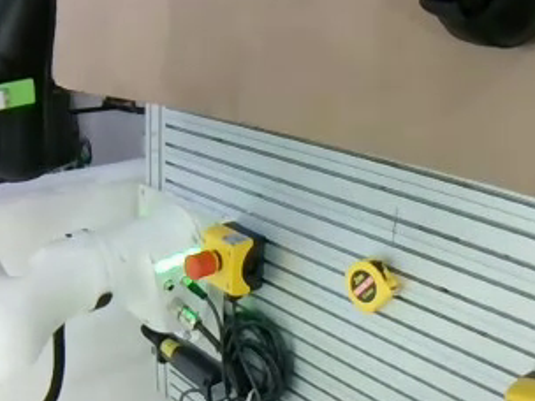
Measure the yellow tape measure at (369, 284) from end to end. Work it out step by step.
Real size ≈ 5.9 cm
Endpoints: (354, 264), (384, 304)
Apparent size = sqrt((384 - 354)^2 + (304 - 264)^2) = 50 px
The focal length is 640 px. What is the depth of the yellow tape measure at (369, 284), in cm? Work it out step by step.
Depth = focal length * real size / apparent size = 640 * 5.9 / 50 = 75.5 cm
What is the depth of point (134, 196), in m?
2.088
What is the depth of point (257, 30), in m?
0.586
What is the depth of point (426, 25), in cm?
46.4
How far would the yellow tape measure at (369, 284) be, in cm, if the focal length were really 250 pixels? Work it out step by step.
Depth = focal length * real size / apparent size = 250 * 5.9 / 50 = 29.5 cm
